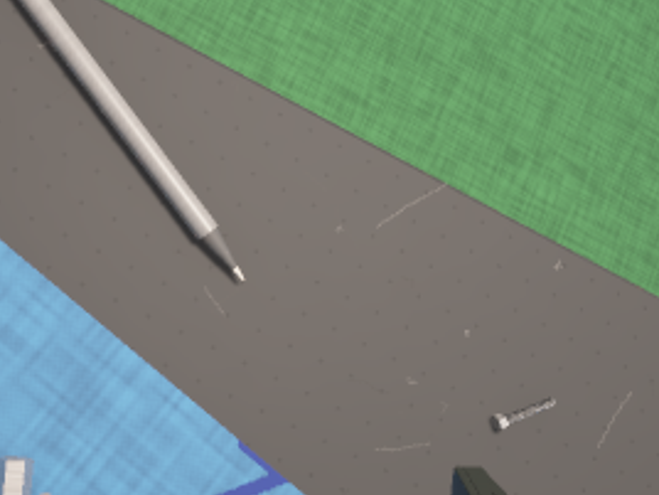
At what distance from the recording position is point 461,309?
0.274m

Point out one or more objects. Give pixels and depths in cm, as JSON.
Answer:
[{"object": "pen", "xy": [114, 107], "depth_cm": 23.3}, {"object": "bolt", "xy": [524, 412], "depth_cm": 27.3}]

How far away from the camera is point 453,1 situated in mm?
1154

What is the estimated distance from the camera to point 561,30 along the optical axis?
1.211m

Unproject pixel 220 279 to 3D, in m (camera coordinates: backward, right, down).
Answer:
(-0.246, -0.034, 0.010)

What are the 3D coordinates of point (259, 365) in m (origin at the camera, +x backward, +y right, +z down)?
(-0.247, -0.022, 0.036)

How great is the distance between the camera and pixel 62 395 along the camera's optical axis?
0.727ft

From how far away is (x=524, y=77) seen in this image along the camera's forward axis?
3.865 feet

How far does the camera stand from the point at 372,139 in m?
1.081

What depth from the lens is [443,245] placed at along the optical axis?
27.5cm

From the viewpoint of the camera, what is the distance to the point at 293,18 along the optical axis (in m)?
1.063
